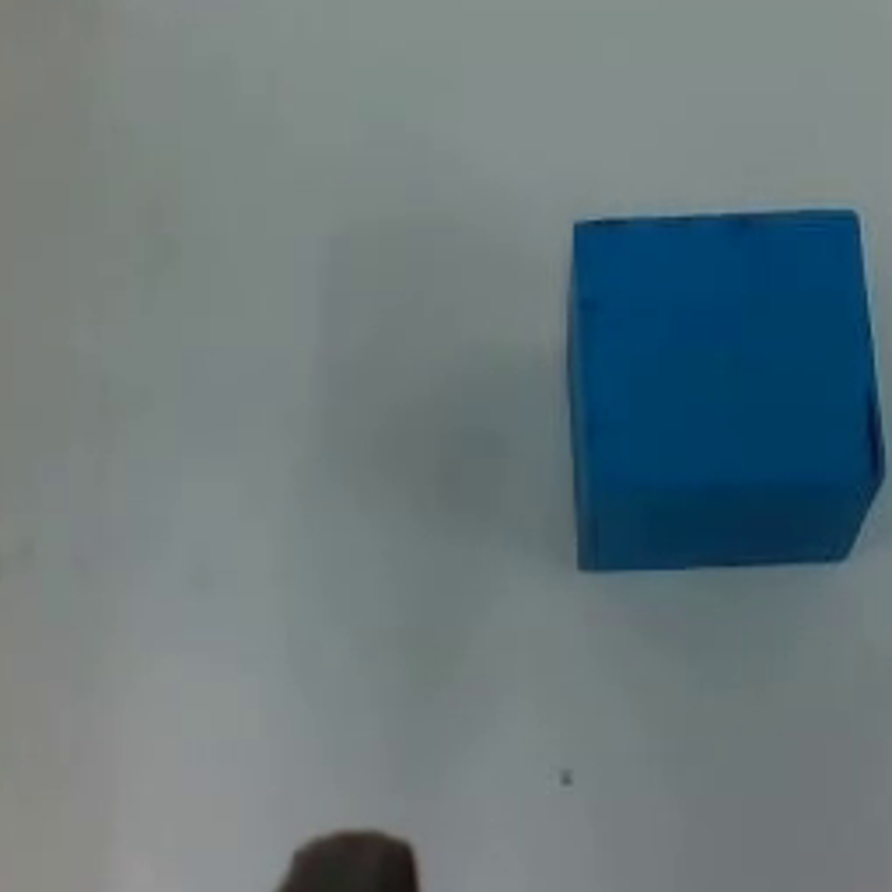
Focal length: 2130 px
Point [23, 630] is zero centimetres above the table.
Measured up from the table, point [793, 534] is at two centimetres.
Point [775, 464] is five centimetres above the table.
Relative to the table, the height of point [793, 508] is four centimetres.
